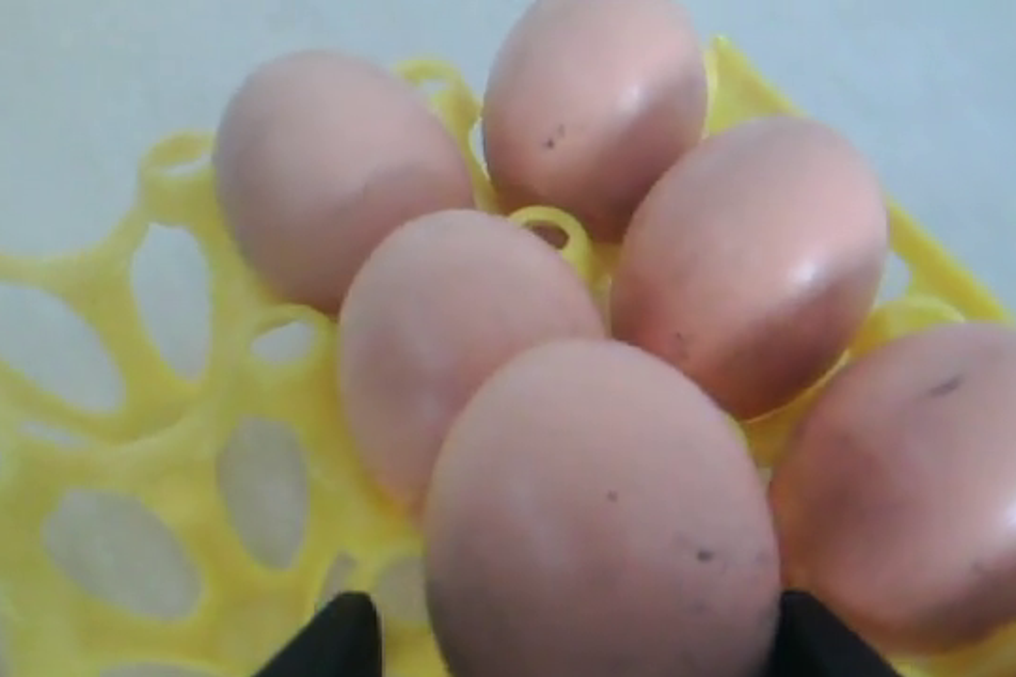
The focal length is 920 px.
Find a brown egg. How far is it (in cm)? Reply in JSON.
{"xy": [755, 249], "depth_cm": 13.5}
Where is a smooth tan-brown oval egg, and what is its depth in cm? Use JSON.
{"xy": [604, 553], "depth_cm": 9.2}
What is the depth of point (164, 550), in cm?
17.7
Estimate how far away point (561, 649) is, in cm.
9.3
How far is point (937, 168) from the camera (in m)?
0.250
